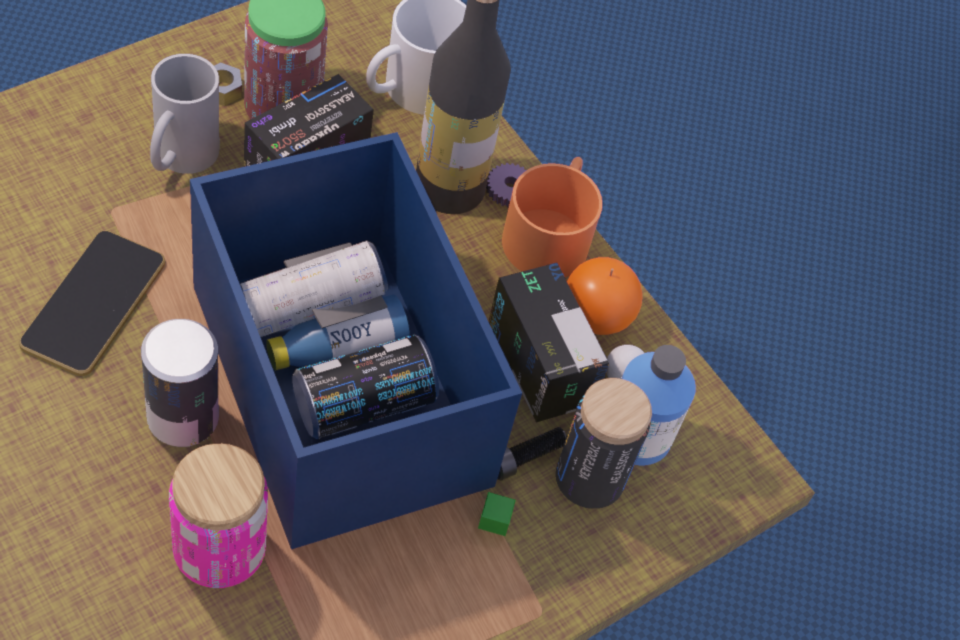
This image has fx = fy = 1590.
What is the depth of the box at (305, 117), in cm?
164.0
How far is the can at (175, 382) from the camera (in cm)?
137.2
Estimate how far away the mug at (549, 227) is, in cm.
165.2
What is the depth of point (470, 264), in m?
1.628
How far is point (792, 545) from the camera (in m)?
2.453
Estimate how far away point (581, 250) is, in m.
1.608
